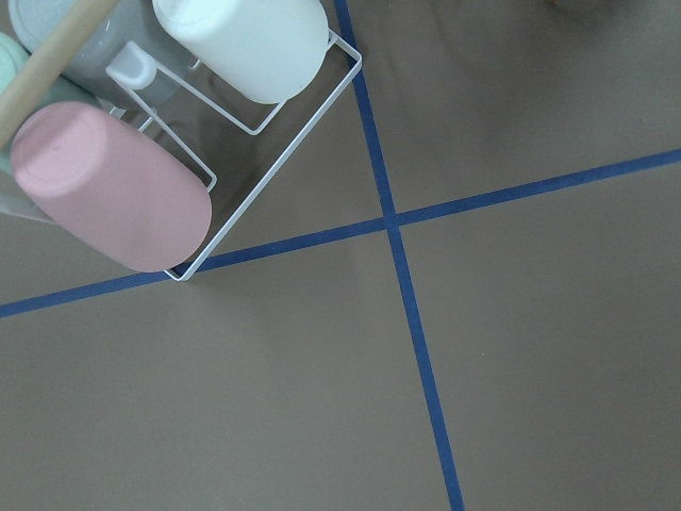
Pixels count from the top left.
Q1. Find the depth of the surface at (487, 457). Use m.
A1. about 0.374 meters

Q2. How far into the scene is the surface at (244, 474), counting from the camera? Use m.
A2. about 0.383 meters

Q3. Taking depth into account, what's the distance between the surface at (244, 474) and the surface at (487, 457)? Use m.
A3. about 0.187 meters

